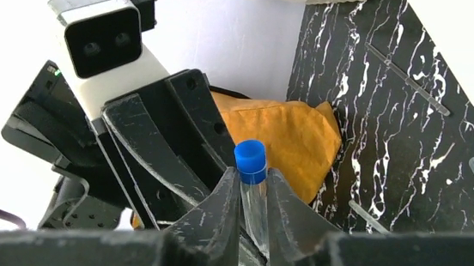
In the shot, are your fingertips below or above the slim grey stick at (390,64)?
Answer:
The fingertips appear below the slim grey stick at (390,64) in the shot.
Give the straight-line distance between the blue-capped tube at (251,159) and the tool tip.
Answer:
16 millimeters away.
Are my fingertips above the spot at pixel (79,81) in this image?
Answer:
No.
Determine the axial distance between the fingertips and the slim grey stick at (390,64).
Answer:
About 278 millimeters along the axis.
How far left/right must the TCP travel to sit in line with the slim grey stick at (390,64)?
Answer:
178 millimeters right.
